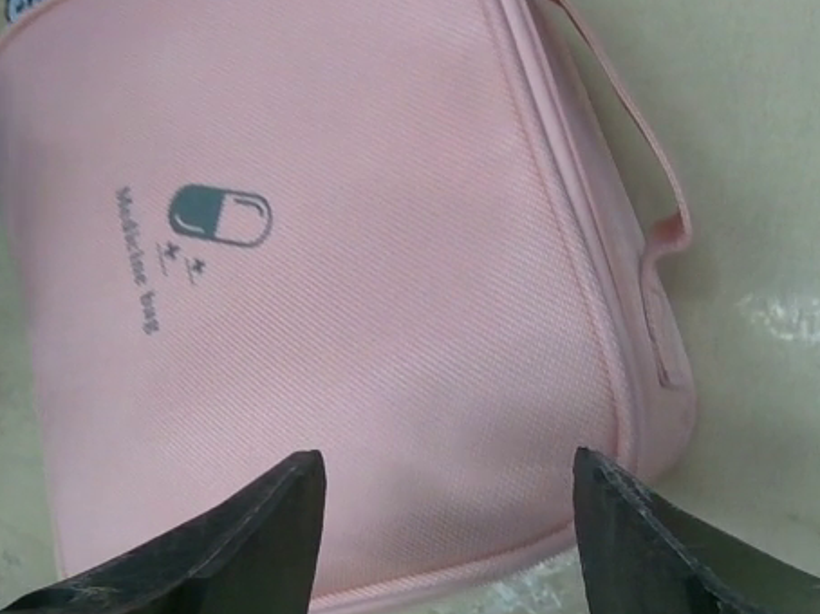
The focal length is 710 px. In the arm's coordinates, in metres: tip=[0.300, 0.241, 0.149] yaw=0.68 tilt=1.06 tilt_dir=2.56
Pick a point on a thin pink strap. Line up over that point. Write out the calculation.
Thin pink strap: pixel (667, 183)
Going straight down, the gripper lands at: (518, 465)
Gap right in the image ~ 0.023 m
Gap up in the image ~ 0.102 m
Image right, in the arm's axes = (cos(yaw), sin(yaw)) = (cos(0.68), sin(0.68)) = (0.778, 0.629)
Image up, in the arm's axes = (-sin(yaw), cos(yaw)) = (-0.629, 0.778)
Move = gap right * image right + gap up * image up = 0.023 * (0.778, 0.629) + 0.102 * (-0.629, 0.778) = (-0.046, 0.094) m
Target = tip + move = (0.300, 0.241) + (-0.046, 0.094) = (0.254, 0.335) m
Distance to move = sqrt((-0.046)**2 + 0.094**2) = 0.105 m
Lined up before the move (within 0.02 m)? 0.105 >= 0.02, so no
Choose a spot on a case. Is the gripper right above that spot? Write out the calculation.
Case: pixel (347, 244)
Going straight down, the gripper lands at: (518, 465)
Gap right in the image ~ -0.046 m
Gap up in the image ~ 0.062 m
Image right, in the arm's axes = (cos(yaw), sin(yaw)) = (cos(0.68), sin(0.68)) = (0.778, 0.629)
Image up, in the arm's axes = (-sin(yaw), cos(yaw)) = (-0.629, 0.778)
Move = gap right * image right + gap up * image up = -0.046 * (0.778, 0.629) + 0.062 * (-0.629, 0.778) = (-0.075, 0.019) m
Target = tip + move = (0.300, 0.241) + (-0.075, 0.019) = (0.225, 0.260) m
Distance to move = sqrt((-0.075)**2 + 0.019**2) = 0.077 m
Lined up (within 0.02 m)? 0.077 >= 0.02, so no
